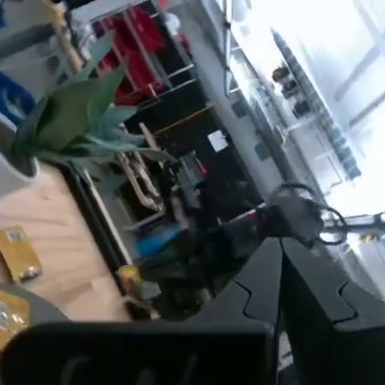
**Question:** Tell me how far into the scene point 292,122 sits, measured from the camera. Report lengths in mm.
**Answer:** Close to 4702mm.

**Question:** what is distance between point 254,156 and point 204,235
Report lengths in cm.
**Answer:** That's roughly 469.3cm.

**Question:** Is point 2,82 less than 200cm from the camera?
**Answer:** no

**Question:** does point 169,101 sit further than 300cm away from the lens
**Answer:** yes

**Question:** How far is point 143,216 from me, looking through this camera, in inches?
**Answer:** It's roughly 168.4in from the lens.

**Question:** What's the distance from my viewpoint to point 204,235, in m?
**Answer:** About 0.414m from the camera.

